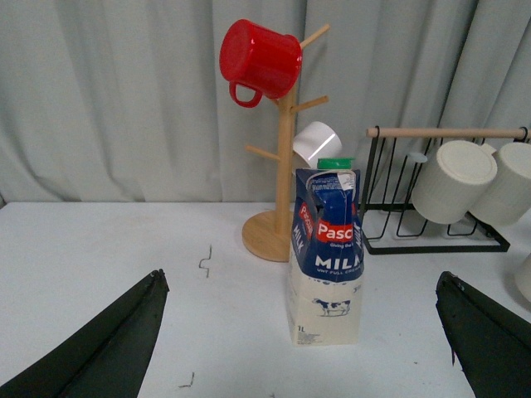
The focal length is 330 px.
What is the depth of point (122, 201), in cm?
62.9
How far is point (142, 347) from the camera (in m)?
0.085
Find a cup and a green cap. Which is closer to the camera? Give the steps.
Cup: at (458, 174), depth ≈ 41.1 cm
Green cap: at (325, 163), depth ≈ 29.7 cm
Comparison: 29.7 < 41.1
Closer to the camera: green cap
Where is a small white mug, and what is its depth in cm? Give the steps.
Location: (318, 141)
Edge pixels: (293, 157), (335, 132)
Size in pixels = √((335 − 293)² + (157 − 132)²) = 49 px
Real size ≈ 7.1 cm
Distance = focal length × real size / size in pixels = 330 × 7.1 / 49 = 47.8 cm
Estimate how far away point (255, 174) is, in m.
0.580
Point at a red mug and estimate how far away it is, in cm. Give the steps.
Location: (260, 60)
Edge pixels: (220, 54), (295, 80)
Size in pixels = √((295 − 220)² + (80 − 54)²) = 79 px
Real size ≈ 9.0 cm
Distance = focal length × real size / size in pixels = 330 × 9.0 / 79 = 37.6 cm
